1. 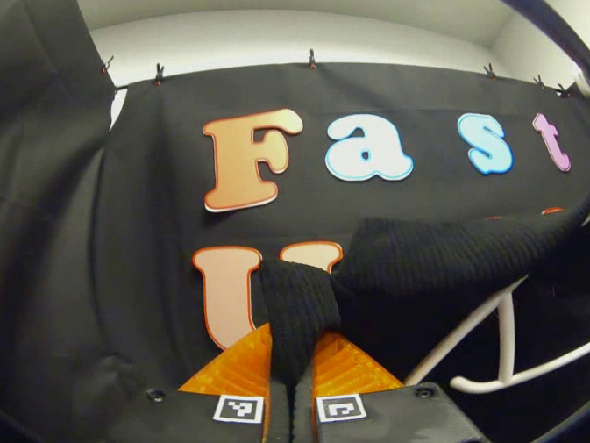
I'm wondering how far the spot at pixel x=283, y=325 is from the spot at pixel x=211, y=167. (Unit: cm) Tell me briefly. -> 65.0 cm
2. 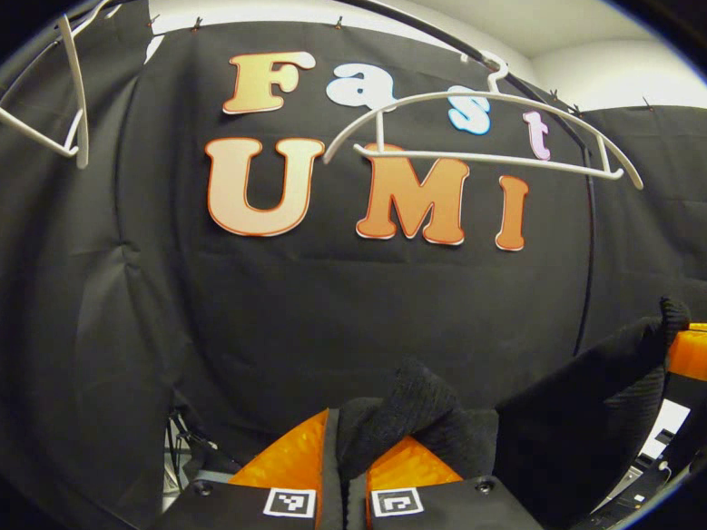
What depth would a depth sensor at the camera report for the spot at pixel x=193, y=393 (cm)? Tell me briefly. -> 72.8 cm or so.
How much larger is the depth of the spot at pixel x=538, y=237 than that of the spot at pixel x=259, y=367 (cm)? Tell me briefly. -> About 12.7 cm.
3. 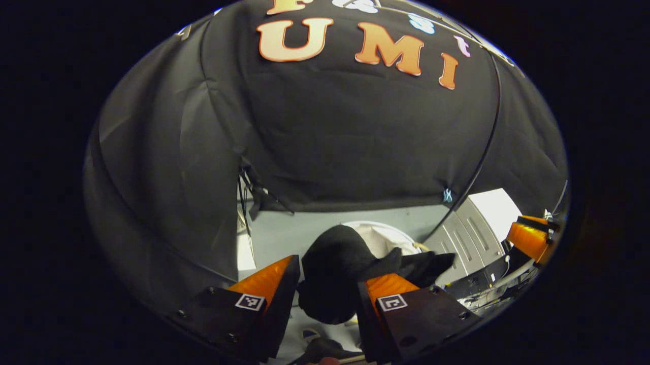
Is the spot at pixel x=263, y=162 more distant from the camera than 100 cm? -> No
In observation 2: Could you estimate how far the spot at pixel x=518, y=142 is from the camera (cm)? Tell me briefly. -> Its depth is about 85.9 cm.
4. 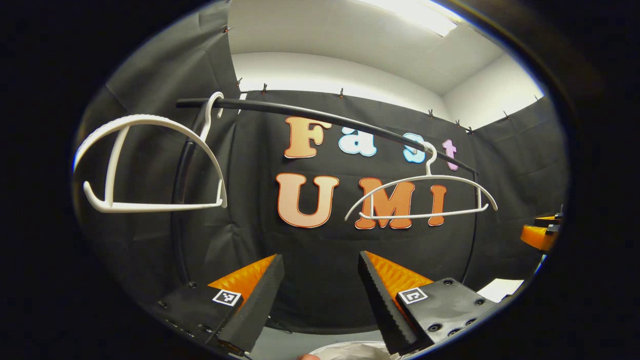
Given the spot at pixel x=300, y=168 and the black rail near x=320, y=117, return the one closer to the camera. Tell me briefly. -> The nearer one is the black rail near x=320, y=117.
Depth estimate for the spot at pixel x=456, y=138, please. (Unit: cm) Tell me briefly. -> Maybe 99.0 cm.
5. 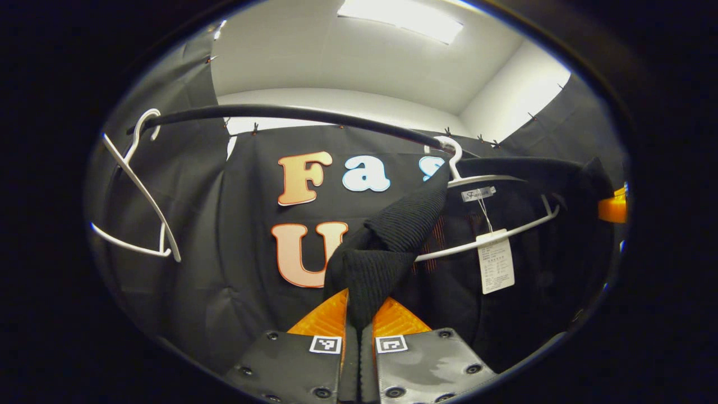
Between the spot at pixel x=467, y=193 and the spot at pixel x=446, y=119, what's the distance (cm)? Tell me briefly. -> Around 238.0 cm, point to point.
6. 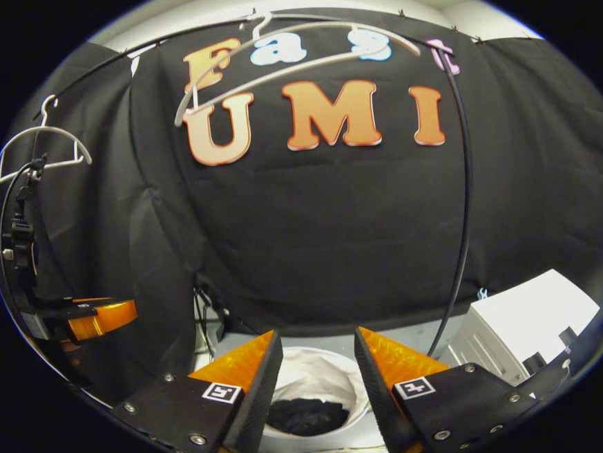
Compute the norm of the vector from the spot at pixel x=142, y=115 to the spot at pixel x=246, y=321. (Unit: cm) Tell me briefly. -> Roughly 134.2 cm in a straight line.
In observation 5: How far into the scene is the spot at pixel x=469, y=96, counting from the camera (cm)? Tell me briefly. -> Depth: 181.0 cm.
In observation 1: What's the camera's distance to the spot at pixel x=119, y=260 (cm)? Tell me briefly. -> Maybe 59.8 cm.
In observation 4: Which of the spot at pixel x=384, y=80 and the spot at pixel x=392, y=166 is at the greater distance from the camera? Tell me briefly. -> The spot at pixel x=384, y=80 is farther.
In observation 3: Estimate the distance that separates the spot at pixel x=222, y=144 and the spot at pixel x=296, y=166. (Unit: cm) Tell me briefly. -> 40.7 cm or so.
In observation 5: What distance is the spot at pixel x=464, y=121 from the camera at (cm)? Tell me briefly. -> I'd estimate 215.3 cm.
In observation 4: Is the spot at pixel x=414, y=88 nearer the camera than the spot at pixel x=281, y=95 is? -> No
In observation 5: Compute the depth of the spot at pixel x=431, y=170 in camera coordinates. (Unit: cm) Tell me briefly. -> Its depth is about 88.7 cm.
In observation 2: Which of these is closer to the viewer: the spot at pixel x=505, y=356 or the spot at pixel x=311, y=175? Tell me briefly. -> Pretty sure it's the spot at pixel x=311, y=175.
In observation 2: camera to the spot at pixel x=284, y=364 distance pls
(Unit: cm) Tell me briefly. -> 75.1 cm.
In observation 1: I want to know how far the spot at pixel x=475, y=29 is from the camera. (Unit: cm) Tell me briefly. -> I'd say 137.3 cm.
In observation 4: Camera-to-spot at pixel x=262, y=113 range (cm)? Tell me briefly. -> It's about 95.3 cm away.
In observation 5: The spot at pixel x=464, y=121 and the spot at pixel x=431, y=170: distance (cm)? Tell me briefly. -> It comes to 219.4 cm.
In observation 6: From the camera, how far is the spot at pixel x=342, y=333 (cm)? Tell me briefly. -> Depth: 113.8 cm.
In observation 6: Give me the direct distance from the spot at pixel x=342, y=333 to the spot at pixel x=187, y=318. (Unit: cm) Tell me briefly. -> 90.5 cm or so.
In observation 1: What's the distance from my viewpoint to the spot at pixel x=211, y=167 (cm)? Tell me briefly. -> The spot at pixel x=211, y=167 sits about 69.6 cm away.
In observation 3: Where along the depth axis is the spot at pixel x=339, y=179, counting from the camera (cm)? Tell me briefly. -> The spot at pixel x=339, y=179 sits about 90.0 cm away.
